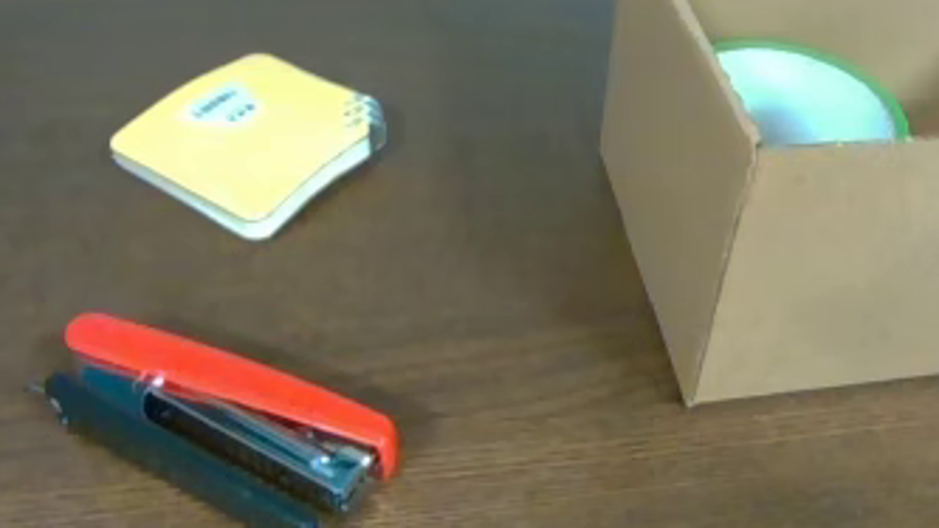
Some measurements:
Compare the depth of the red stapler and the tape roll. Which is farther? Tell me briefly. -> The tape roll, by depth.
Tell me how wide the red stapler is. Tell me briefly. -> Somewhere near 0.037 metres.
